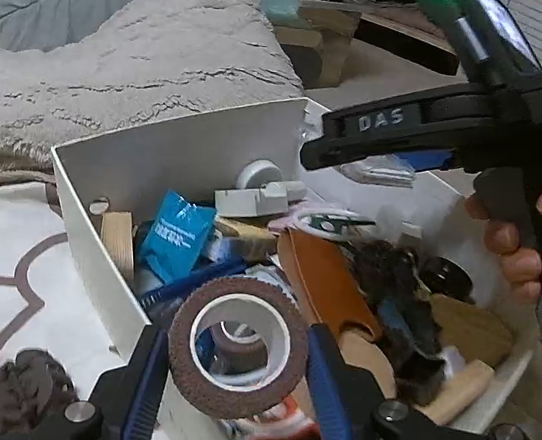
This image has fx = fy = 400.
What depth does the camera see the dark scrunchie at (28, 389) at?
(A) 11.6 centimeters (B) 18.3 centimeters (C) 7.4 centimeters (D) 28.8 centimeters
(B) 18.3 centimeters
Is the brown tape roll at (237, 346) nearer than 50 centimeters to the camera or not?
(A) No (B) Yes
(B) Yes
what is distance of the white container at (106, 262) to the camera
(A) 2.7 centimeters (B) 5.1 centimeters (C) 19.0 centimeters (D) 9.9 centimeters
(C) 19.0 centimeters
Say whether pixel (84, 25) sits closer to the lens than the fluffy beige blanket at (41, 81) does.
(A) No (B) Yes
(A) No
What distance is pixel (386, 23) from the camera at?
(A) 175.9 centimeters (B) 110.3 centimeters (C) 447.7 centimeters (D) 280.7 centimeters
(B) 110.3 centimeters
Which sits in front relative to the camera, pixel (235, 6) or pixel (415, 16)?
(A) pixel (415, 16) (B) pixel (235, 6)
(B) pixel (235, 6)
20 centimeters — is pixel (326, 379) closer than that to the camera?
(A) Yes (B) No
(A) Yes
